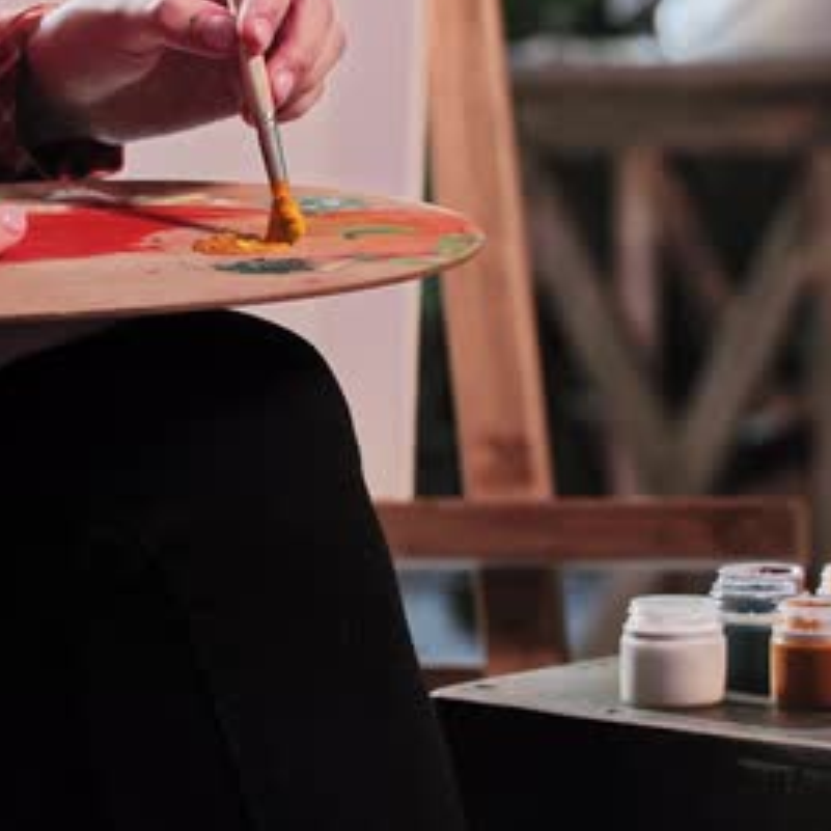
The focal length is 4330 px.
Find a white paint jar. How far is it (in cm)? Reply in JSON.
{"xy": [673, 652], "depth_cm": 184.2}
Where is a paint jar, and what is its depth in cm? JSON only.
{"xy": [754, 617], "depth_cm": 187.0}
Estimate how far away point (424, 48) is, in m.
2.424
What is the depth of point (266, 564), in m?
1.430
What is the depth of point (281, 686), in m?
1.425
